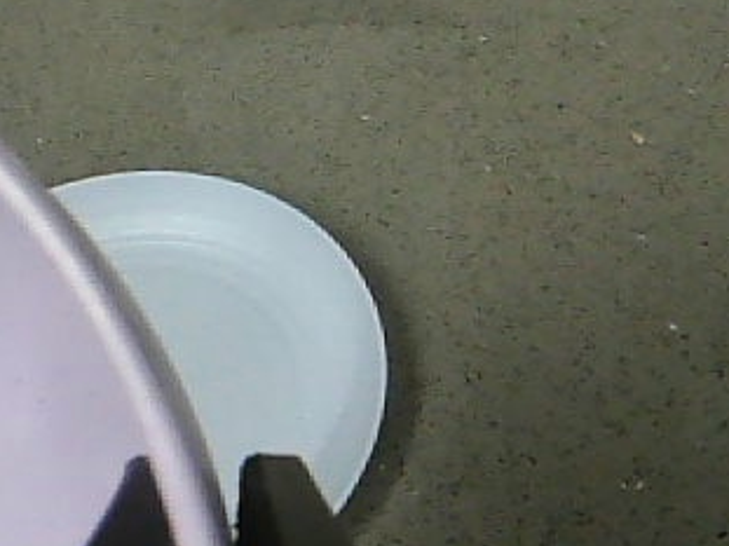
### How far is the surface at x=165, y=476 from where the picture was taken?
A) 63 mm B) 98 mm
B

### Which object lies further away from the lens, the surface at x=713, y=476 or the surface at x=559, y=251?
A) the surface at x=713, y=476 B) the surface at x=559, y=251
B

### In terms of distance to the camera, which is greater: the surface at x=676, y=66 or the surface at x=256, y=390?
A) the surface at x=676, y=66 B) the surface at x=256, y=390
A

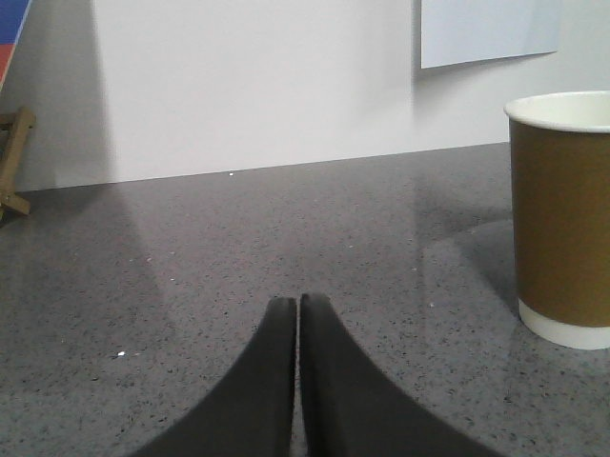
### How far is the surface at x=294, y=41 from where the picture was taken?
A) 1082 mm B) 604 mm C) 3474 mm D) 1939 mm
B

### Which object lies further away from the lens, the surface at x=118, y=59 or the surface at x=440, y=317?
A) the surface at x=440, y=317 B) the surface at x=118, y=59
B

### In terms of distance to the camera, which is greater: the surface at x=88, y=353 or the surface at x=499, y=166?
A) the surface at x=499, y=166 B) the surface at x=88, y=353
A

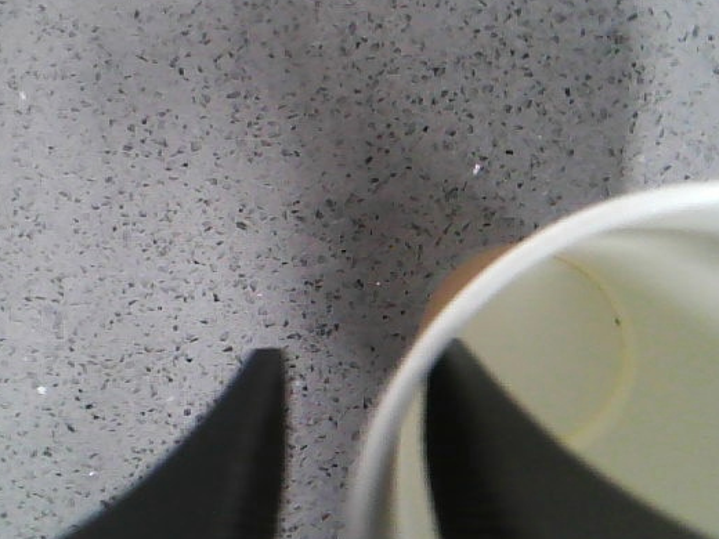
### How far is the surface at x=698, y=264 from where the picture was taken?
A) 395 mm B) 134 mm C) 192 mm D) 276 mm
B

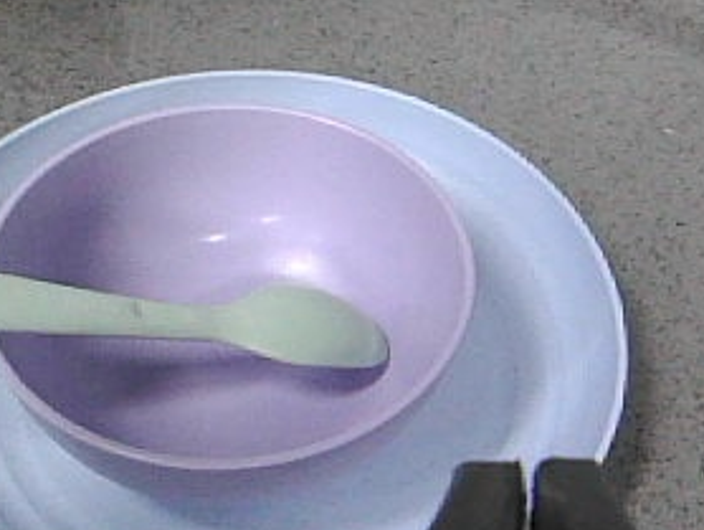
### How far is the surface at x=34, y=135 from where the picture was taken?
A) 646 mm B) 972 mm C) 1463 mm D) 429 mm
D

